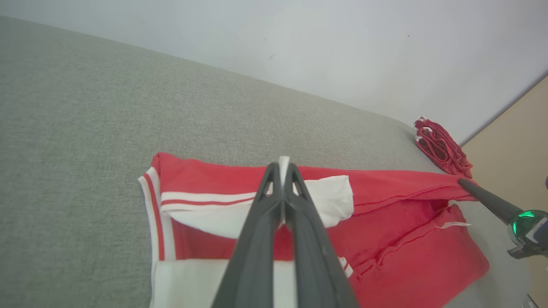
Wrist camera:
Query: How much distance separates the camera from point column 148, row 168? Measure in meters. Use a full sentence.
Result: Looking through the camera, point column 148, row 168 is about 0.176 m away.
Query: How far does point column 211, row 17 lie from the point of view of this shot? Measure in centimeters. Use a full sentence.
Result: Point column 211, row 17 lies at roughly 46.7 cm from the camera.
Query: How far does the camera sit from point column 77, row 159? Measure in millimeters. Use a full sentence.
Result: The camera is separated from point column 77, row 159 by 157 mm.
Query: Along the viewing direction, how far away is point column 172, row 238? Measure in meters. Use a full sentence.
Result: The distance from the camera to point column 172, row 238 is 0.150 m.
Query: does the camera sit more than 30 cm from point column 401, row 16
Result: Yes.
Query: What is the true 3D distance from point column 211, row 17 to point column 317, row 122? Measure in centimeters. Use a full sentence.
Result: A string stretched from point column 211, row 17 to point column 317, row 122 would measure 36.5 cm.
